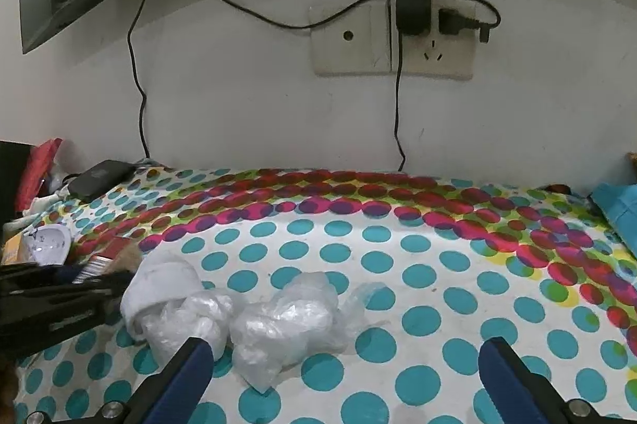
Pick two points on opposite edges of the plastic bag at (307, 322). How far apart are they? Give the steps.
Actual size ≈ 4.3 cm
Opposite edges: (287, 284), (322, 351)
Size in pixels = √((322 − 287)² + (351 − 284)²) = 76 px
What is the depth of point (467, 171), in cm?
34.4
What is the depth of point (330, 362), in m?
0.174
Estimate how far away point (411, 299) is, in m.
0.208
